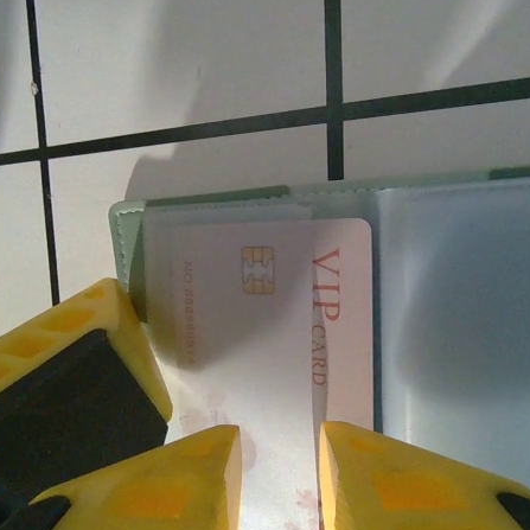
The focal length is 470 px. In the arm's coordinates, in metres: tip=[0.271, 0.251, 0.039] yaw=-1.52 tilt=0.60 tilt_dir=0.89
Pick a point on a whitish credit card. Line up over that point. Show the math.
Whitish credit card: pixel (269, 305)
Where the gripper would land: (315, 415)
Error right in the picture ~ -0.011 m
Error up in the picture ~ 0.026 m
Picture right, in the arm's axes = (cos(yaw), sin(yaw)) = (cos(-1.52), sin(-1.52)) = (0.051, -0.999)
Picture up, in the arm's axes = (-sin(yaw), cos(yaw)) = (0.999, 0.051)
Move = error right * picture right + error up * picture up = -0.011 * (0.051, -0.999) + 0.026 * (0.999, 0.051) = (0.025, 0.012) m
Goal = tip + move = (0.271, 0.251) + (0.025, 0.012) = (0.296, 0.263) m
Length of the move = sqrt(0.025**2 + 0.012**2) = 0.028 m
Lined up already (within 0.02 m)? 0.028 >= 0.02, so no
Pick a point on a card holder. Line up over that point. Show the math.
Card holder: pixel (508, 342)
Where the gripper would land: (315, 415)
Error right in the picture ~ 0.040 m
Error up in the picture ~ 0.020 m
Picture right, in the arm's axes = (cos(yaw), sin(yaw)) = (cos(-1.52), sin(-1.52)) = (0.051, -0.999)
Picture up, in the arm's axes = (-sin(yaw), cos(yaw)) = (0.999, 0.051)
Move = error right * picture right + error up * picture up = 0.040 * (0.051, -0.999) + 0.020 * (0.999, 0.051) = (0.022, -0.039) m
Goal = tip + move = (0.271, 0.251) + (0.022, -0.039) = (0.293, 0.212) m
Length of the move = sqrt(0.022**2 + (-0.039)**2) = 0.045 m
Lined up already (within 0.02 m)? 0.045 >= 0.02, so no
